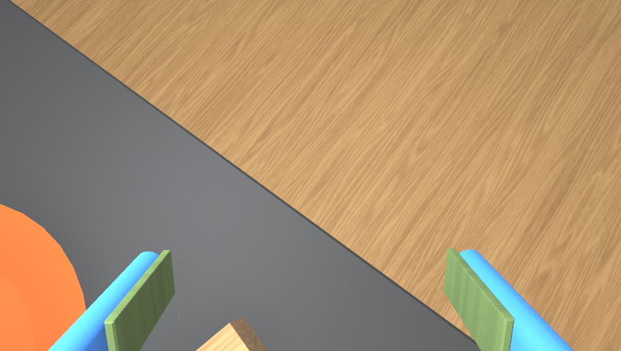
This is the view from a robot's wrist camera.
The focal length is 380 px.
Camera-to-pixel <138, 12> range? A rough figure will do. 108 centimeters
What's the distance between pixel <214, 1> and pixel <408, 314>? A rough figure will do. 105 centimeters
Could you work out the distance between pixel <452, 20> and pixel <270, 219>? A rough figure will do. 96 centimeters
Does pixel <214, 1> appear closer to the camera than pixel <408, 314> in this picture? no
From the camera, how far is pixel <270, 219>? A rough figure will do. 29 centimeters
